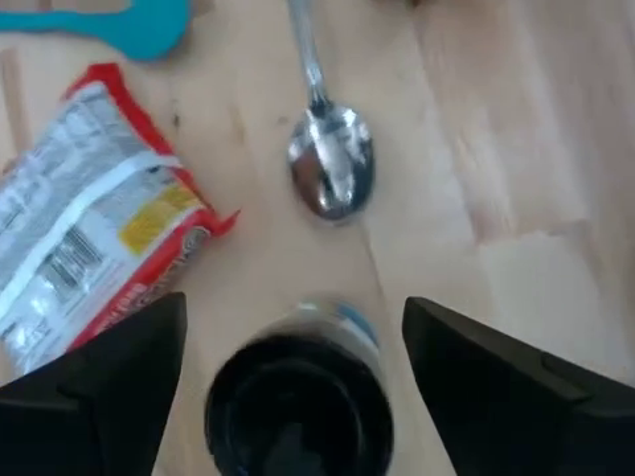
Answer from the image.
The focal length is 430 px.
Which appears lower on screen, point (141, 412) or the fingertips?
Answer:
point (141, 412)
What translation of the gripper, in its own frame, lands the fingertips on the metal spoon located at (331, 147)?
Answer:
2.1 centimetres right, 2.9 centimetres up, 9.0 centimetres forward
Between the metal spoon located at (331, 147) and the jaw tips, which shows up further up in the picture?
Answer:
the metal spoon located at (331, 147)
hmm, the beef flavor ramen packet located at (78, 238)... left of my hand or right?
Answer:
left
